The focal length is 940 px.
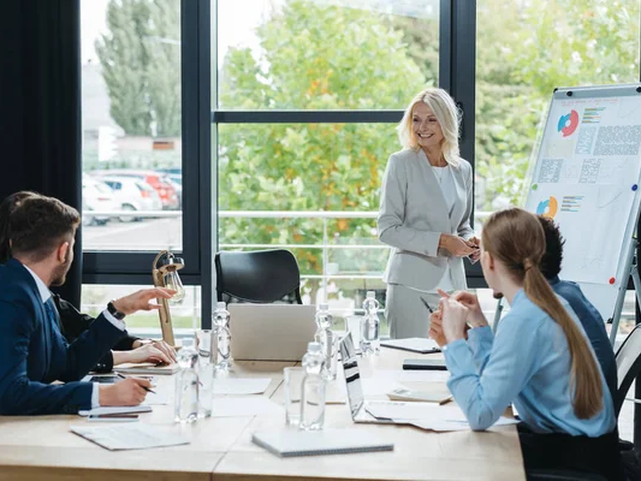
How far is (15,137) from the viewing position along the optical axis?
15.5 feet

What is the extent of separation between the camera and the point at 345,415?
2.21m

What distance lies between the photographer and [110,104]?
16.3 feet

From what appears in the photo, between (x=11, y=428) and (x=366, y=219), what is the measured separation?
307 centimetres

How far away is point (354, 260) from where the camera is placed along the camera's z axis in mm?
4980

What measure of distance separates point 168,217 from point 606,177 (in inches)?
87.7

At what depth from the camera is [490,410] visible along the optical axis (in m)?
2.06

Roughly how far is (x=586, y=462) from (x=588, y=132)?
2.39 meters

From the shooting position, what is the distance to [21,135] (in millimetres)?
4740

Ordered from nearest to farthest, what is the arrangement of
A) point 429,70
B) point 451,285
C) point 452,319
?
1. point 452,319
2. point 451,285
3. point 429,70

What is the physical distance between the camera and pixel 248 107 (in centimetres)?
491

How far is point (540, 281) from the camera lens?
219 cm

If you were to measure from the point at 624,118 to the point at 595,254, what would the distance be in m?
0.62

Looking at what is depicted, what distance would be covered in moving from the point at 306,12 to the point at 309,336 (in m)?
2.41

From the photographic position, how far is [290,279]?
437 cm

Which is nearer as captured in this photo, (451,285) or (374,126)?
(451,285)

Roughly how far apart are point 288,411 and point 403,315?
1.92 metres

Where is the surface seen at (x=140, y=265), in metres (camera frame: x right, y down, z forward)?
(-0.95, 0.13, 4.93)

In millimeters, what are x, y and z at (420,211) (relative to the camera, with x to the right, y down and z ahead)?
(427, -126, 4022)

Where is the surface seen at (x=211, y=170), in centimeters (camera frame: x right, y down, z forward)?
(-57, -36, 486)

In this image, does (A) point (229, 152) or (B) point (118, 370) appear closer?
(B) point (118, 370)

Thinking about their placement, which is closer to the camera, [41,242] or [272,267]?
[41,242]

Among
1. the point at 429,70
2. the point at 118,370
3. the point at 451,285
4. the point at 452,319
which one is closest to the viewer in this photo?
the point at 452,319
